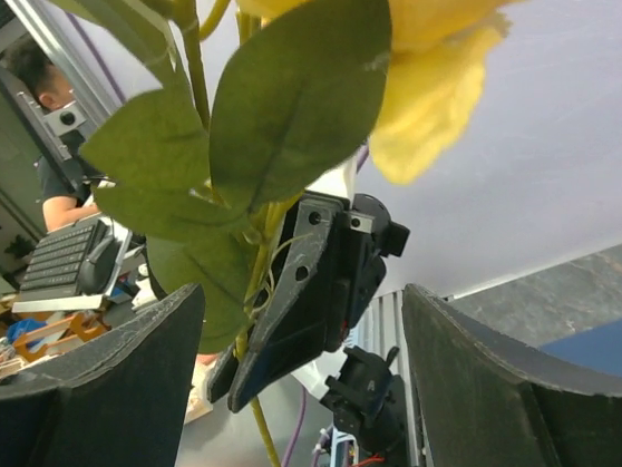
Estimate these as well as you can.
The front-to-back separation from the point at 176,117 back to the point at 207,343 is 0.080 metres.
